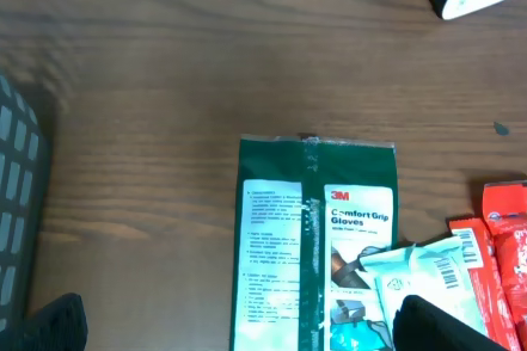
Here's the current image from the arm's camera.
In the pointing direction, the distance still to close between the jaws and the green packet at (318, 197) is 22 centimeters.
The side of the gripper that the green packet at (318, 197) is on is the right.
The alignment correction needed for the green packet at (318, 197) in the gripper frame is 7 centimeters to the right and 9 centimeters down.
